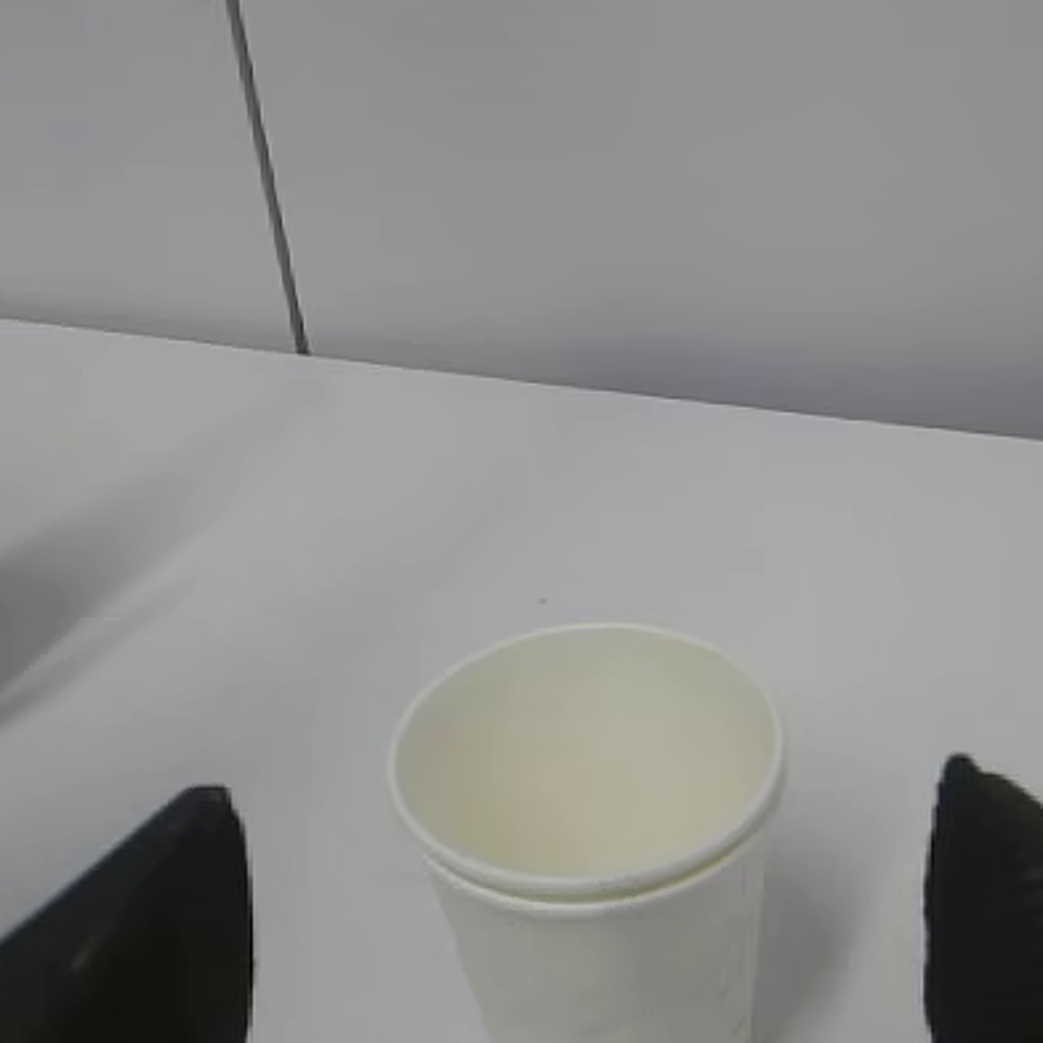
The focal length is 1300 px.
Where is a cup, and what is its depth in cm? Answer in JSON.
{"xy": [589, 772], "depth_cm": 27.8}
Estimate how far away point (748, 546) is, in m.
0.462
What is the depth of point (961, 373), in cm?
54.8
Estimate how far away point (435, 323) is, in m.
0.639
